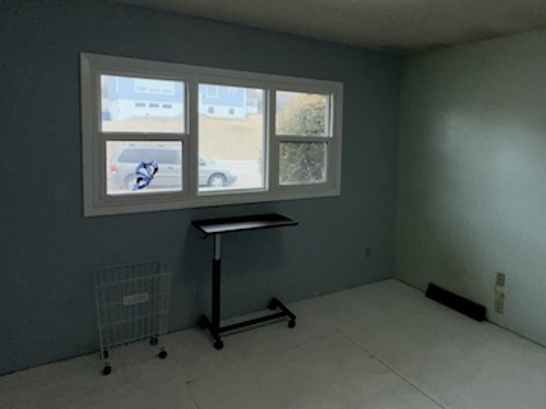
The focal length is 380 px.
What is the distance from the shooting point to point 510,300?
116 inches

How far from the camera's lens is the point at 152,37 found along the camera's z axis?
2698 millimetres

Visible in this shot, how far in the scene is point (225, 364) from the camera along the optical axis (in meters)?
2.77

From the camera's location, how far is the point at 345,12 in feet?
8.08

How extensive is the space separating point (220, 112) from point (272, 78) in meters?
0.53

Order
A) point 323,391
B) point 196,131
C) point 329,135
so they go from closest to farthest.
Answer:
point 323,391 < point 196,131 < point 329,135

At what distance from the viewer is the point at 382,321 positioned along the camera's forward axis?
127 inches

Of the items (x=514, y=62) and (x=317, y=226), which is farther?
(x=317, y=226)

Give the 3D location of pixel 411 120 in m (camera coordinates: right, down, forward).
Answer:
(1.46, -0.89, 3.69)

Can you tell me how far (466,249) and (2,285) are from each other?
11.4 feet

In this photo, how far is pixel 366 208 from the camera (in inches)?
151

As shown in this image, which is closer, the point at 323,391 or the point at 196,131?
the point at 323,391

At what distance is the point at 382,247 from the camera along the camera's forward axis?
4026 mm

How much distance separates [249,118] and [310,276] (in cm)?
158

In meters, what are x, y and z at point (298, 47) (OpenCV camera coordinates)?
(0.24, -1.40, 3.18)

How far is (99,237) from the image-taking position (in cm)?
285

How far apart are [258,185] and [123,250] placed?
114 cm

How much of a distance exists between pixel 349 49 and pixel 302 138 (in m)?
1.00

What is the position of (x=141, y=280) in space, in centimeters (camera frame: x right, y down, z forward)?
(-92, 53, 302)

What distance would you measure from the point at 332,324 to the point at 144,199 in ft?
5.86

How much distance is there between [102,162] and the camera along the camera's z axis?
278 cm

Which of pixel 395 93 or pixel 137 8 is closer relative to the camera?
pixel 137 8

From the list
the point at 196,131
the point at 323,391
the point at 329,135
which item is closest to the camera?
the point at 323,391
